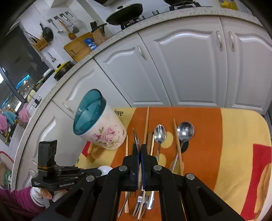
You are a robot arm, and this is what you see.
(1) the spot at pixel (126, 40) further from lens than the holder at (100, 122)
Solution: Yep.
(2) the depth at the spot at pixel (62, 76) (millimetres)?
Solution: 759mm.
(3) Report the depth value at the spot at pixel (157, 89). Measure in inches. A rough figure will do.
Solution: 30in.
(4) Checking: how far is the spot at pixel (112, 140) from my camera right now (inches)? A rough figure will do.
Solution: 10in.
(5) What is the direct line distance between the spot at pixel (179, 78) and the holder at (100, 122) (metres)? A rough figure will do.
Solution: 0.57m.
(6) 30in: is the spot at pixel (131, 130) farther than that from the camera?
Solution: Nope.
